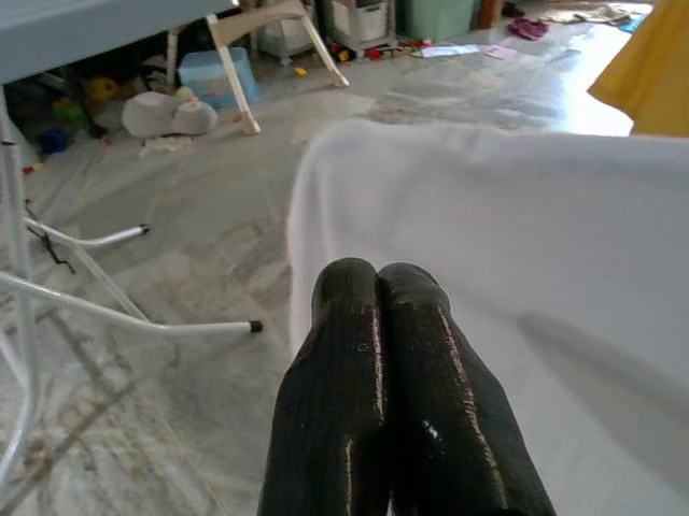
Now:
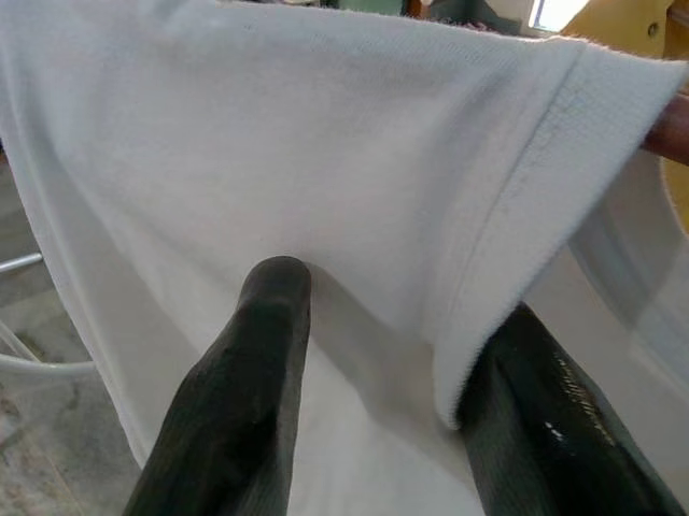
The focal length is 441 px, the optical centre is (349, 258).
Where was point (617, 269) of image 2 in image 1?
out of view
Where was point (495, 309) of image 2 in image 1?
out of view
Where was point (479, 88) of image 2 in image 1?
out of view
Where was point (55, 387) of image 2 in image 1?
[159, 347]
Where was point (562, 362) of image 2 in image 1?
on the gripper
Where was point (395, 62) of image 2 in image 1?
out of view
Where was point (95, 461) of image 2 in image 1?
[196, 414]
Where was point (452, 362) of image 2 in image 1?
out of view
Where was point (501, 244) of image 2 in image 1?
out of view
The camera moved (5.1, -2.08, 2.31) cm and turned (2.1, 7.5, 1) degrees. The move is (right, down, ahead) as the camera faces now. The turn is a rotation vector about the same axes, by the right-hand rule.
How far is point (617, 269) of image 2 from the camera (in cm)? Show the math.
Match in image 1: out of view, so can't triangulate
Depth by eye: about 9.1 cm
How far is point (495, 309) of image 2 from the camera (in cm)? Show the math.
Match in image 1: out of view, so can't triangulate
Depth by eye: about 6.5 cm
